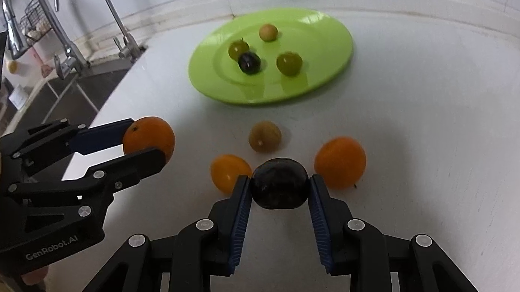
Pulled directly away from the camera, would the small tan fruit at column 264, row 136 lead the way ahead of the dark fruit at column 279, row 183? Answer: yes
Does reaching the small tan fruit at column 264, row 136 with the camera take a longer move than reaching the dark fruit at column 279, row 183? Answer: yes
